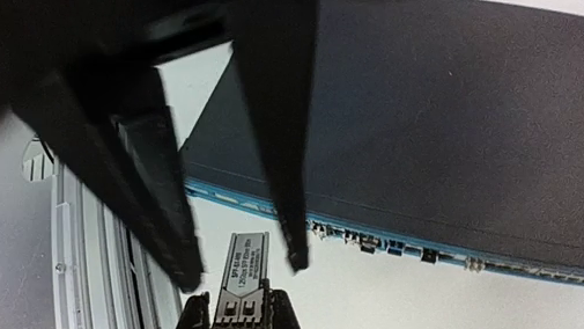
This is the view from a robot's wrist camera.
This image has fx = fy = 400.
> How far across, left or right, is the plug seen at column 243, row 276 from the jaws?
Should be 0.3 cm right.
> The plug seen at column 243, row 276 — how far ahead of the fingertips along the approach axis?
1.9 cm in the pointing direction.
